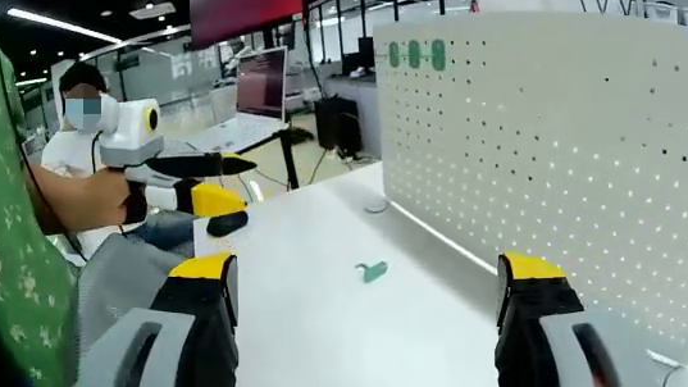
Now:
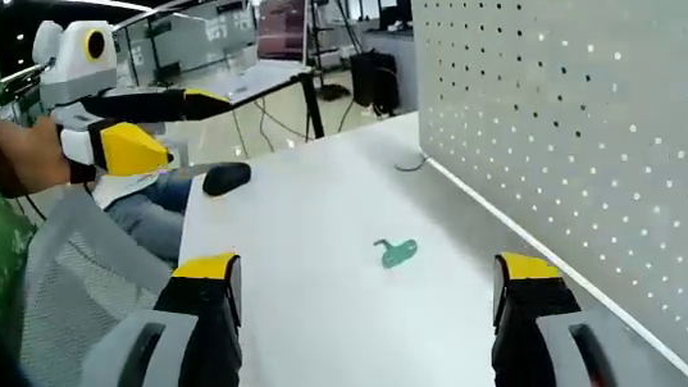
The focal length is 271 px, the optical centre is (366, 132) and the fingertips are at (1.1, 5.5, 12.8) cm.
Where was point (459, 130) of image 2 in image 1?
[414, 180]
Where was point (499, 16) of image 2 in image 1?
[441, 102]
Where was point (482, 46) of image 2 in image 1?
[429, 122]
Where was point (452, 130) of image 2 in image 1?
[409, 180]
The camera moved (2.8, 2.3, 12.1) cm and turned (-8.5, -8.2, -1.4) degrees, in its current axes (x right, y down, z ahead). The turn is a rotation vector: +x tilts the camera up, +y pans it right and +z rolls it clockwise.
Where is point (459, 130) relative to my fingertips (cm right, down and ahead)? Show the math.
Same point in image 1: (414, 180)
Lens distortion: too large to triangulate
Depth by eye ≈ 35.3 cm
Right of the camera ≈ 12.5 cm
Down from the camera ≈ -0.4 cm
From the fingertips = (right, down, depth) − fingertips = (12.5, -0.4, 35.3) − (1.1, 5.5, 12.8) = (11.4, -5.9, 22.5) cm
Would closing now pinch that exact spot? no
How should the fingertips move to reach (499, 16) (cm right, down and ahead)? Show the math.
Same point in image 1: (441, 102)
Lens distortion: too large to triangulate
Depth by eye ≈ 23.3 cm
Right of the camera ≈ 13.4 cm
Down from the camera ≈ -11.8 cm
From the fingertips = (right, down, depth) − fingertips = (13.4, -11.8, 23.3) − (1.1, 5.5, 12.8) = (12.3, -17.3, 10.5) cm
Would closing now pinch that exact spot? no
